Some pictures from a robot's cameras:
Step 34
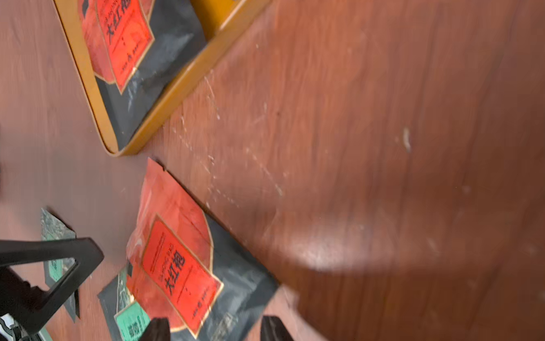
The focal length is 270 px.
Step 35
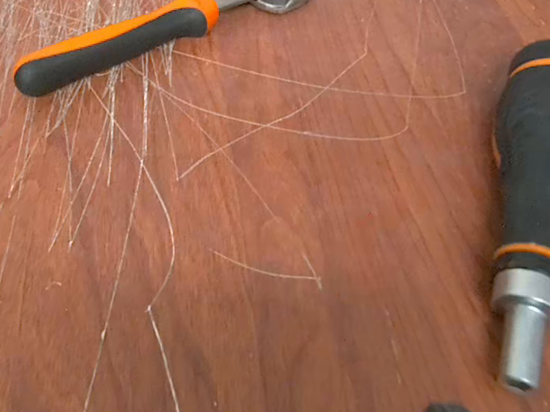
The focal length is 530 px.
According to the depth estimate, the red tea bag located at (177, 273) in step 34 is 136 mm from the camera.
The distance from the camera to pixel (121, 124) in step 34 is 128 mm.
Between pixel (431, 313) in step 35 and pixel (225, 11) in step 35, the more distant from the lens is pixel (225, 11) in step 35.
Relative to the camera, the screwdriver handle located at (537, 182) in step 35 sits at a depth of 231 mm.
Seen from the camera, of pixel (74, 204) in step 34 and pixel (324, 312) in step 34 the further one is pixel (74, 204) in step 34.
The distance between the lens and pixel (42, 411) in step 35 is 171 mm.
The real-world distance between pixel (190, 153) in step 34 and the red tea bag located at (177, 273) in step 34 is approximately 60 mm.
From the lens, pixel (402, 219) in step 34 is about 84 mm away.
